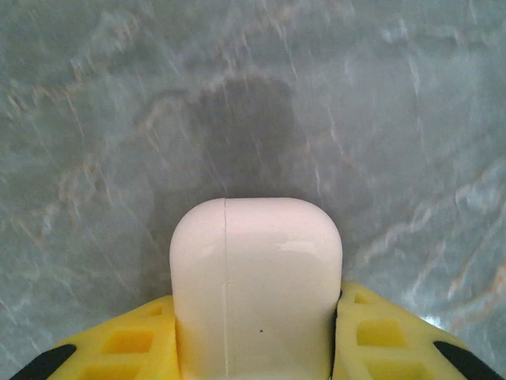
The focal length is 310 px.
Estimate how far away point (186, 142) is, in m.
0.09
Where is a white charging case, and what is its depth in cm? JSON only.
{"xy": [255, 261], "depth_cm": 7.1}
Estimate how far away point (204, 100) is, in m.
0.08
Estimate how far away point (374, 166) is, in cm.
8.9
